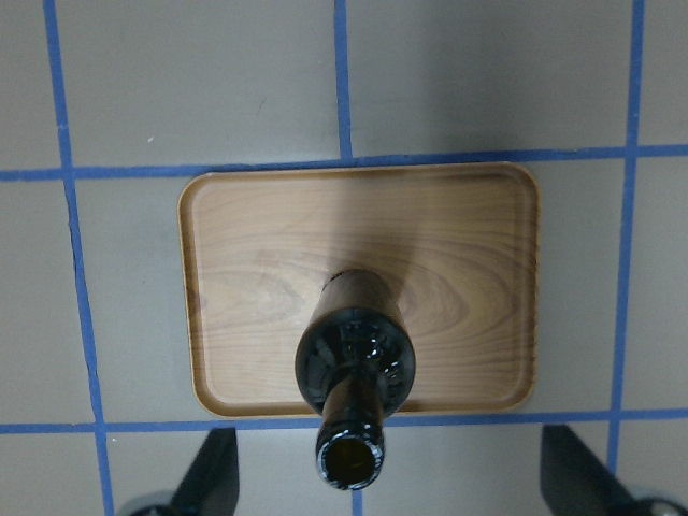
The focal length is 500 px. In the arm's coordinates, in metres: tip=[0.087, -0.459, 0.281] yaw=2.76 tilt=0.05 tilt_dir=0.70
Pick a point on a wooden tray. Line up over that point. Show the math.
Wooden tray: at (447, 231)
Where the gripper would land: (374, 326)
Gap right in the image ≈ 0.069 m
Gap up in the image ≈ 0.038 m
Image right, in the arm's axes = (cos(yaw), sin(yaw)) = (cos(2.76), sin(2.76)) = (-0.928, 0.372)
Image up, in the arm's axes = (-sin(yaw), cos(yaw)) = (-0.372, -0.928)
Move = gap right · image right + gap up · image up = 0.069 · (-0.928, 0.372) + 0.038 · (-0.372, -0.928) = (-0.078, -0.010) m
Goal = tip + move = (0.087, -0.459) + (-0.078, -0.010) = (0.009, -0.469) m
Length of the move = √((-0.078)² + (-0.010)²) = 0.079 m
Lined up to begin with (within 0.02 m)? 0.079 ≥ 0.02, so no
